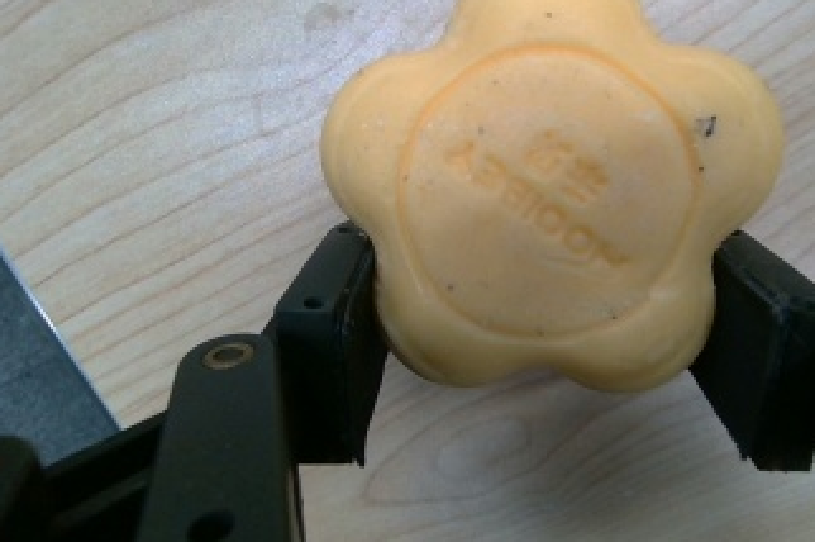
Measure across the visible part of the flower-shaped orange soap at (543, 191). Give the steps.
Actual size ≈ 6.0 cm
Edges: (375, 63), (709, 317)
Size in pixels = √((709 - 375)² + (317 - 63)²) = 420 px
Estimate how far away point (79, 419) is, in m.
0.901
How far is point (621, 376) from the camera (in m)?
0.077
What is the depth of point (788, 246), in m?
0.113
